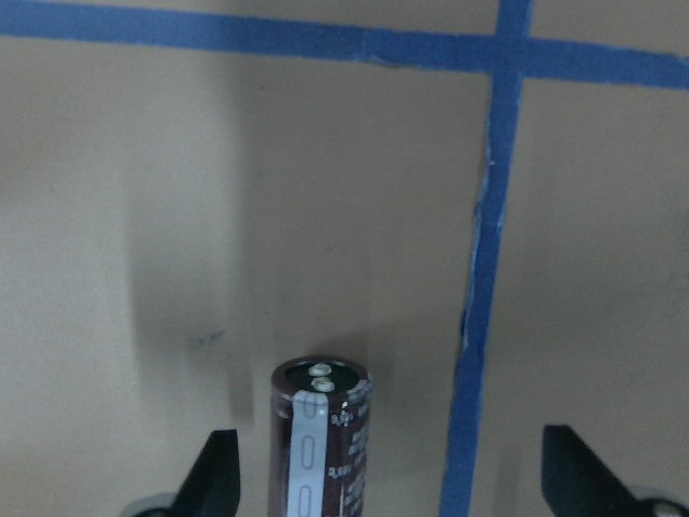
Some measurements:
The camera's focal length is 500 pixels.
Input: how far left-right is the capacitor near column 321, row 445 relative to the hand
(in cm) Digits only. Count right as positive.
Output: -2.0
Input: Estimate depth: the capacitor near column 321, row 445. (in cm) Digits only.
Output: 13.6
